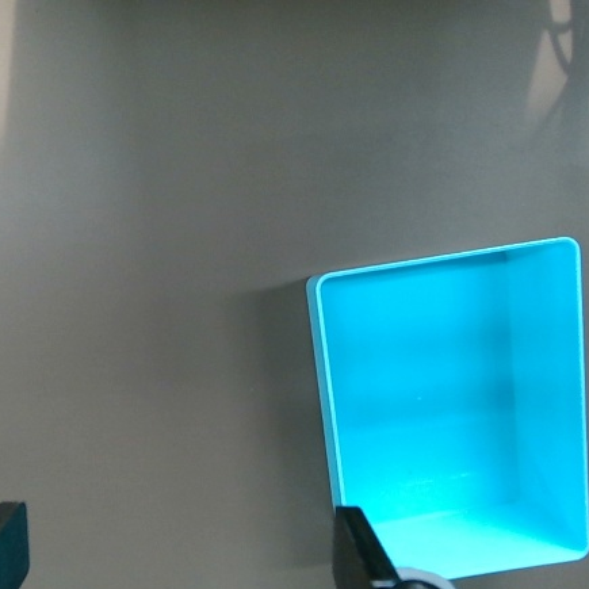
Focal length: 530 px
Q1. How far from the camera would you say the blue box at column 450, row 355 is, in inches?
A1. 22.0

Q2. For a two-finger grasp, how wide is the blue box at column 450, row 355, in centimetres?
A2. 24.1

